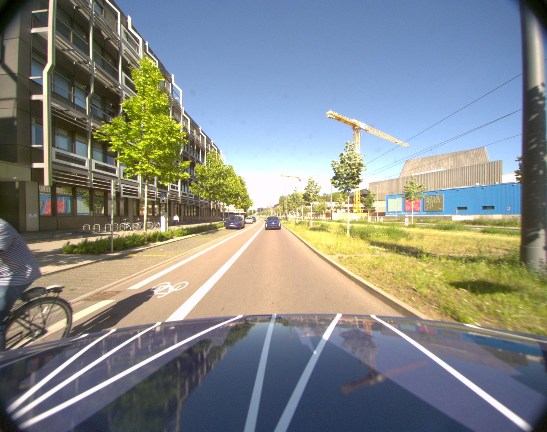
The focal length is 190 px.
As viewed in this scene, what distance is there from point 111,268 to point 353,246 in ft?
29.7

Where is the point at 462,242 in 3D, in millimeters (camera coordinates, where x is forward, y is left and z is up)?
(9670, -9461, -1226)

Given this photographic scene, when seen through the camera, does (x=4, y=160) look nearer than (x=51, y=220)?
Yes

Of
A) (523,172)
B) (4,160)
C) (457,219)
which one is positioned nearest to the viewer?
(523,172)

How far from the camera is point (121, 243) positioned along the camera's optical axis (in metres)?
8.40

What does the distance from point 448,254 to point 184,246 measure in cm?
1239

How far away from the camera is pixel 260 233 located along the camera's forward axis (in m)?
18.9

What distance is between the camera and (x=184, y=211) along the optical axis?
35195 millimetres

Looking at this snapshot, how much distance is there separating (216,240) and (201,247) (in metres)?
3.24

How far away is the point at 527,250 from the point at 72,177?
20.7 m

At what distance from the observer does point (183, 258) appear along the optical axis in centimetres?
825

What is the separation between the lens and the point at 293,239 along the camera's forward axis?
13.1 m

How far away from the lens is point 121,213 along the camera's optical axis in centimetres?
1805

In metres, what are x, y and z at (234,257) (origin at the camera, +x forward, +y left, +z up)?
(8.15, 1.69, -1.64)

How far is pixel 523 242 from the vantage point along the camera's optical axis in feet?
13.1

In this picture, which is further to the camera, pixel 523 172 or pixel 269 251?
pixel 269 251

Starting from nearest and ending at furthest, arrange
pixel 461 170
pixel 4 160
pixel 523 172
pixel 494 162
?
pixel 523 172 → pixel 4 160 → pixel 494 162 → pixel 461 170

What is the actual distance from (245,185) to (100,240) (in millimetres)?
34848

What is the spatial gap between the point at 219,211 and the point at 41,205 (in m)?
43.2

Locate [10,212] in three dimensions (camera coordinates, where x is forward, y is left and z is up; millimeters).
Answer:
(10812, 14897, 311)

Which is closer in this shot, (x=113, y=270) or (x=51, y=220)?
(x=113, y=270)

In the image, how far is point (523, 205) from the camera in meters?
4.03

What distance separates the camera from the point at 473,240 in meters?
10.9
